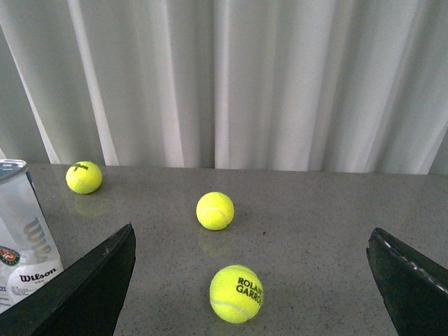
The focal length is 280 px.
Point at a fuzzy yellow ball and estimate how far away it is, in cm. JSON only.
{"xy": [82, 176], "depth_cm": 56.7}
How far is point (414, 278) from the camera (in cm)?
7.7
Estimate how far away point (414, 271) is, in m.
0.077
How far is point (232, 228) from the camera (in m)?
0.508
